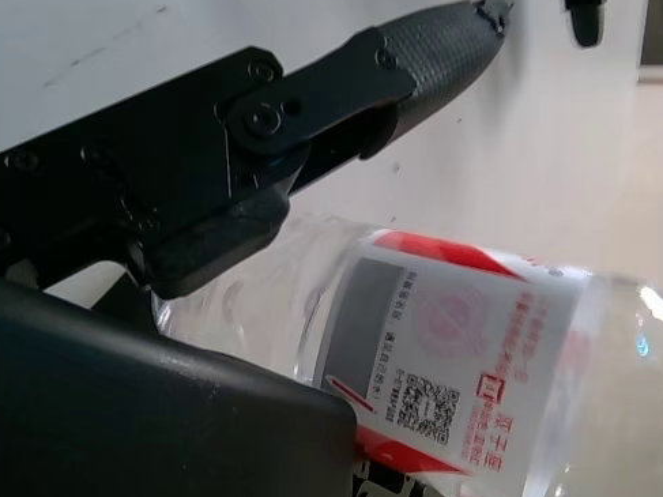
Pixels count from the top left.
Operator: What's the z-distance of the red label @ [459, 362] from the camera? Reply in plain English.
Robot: Estimated at 0.122 metres.
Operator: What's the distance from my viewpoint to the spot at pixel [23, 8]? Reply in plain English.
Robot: The depth is 0.112 metres.
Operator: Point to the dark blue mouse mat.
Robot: I can't find the dark blue mouse mat in this picture.
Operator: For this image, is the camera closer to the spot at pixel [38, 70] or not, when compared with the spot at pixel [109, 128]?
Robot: nope
